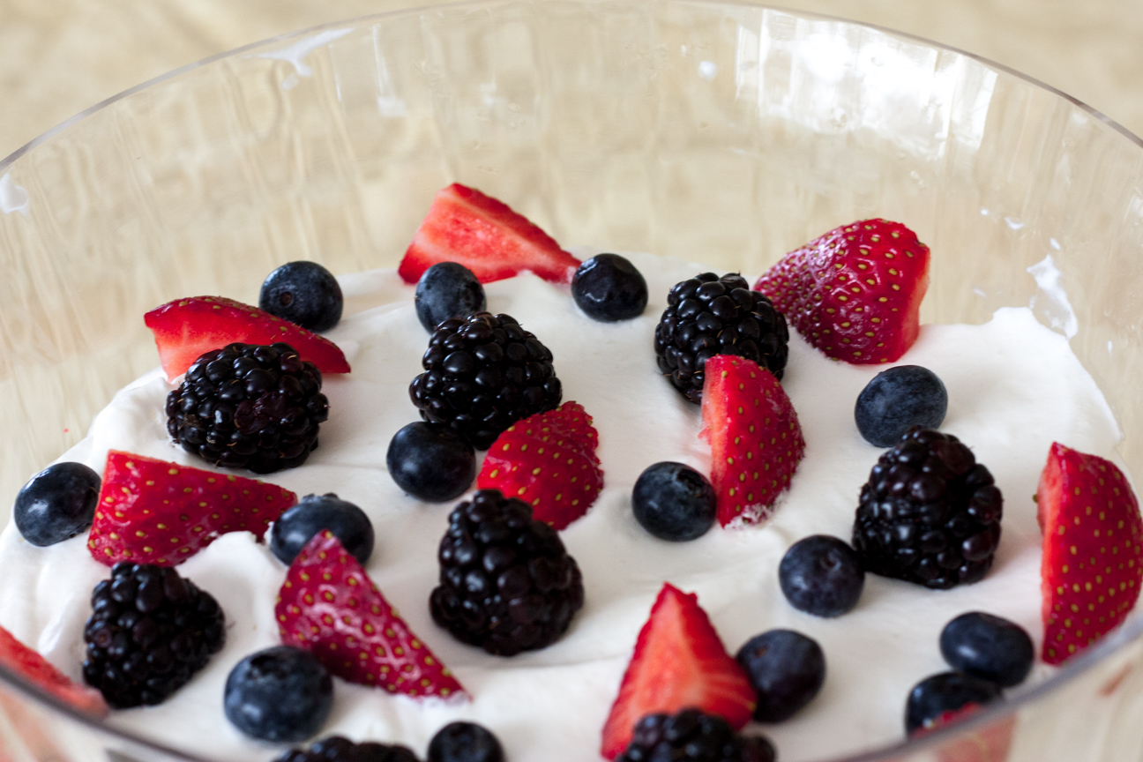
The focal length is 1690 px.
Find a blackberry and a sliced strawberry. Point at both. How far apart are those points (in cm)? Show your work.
Blackberry: at (250, 408), depth ≈ 26.3 cm
Sliced strawberry: at (174, 510), depth ≈ 25.4 cm
Offset in the image plane ≈ 1.8 cm
Depth offset = 26.3 − 25.4 = 0.9 cm
Total distance = √(offset in the image plane² + depth offset²) = √(1.8² + 0.9²) = 2.0 cm
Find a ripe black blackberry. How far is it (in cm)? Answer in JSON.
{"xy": [504, 577], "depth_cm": 22.5}
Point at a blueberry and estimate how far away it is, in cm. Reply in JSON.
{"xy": [279, 695], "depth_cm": 22.3}
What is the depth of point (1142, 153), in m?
0.285
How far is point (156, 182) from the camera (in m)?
0.327
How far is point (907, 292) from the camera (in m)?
0.288
